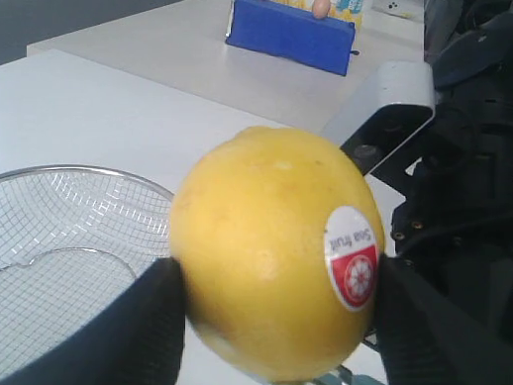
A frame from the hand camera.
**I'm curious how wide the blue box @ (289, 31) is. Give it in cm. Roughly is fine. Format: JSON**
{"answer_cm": 11}

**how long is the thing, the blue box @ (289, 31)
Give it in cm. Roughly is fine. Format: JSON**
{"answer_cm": 28}

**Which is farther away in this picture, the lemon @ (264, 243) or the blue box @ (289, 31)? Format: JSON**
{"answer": "blue box"}

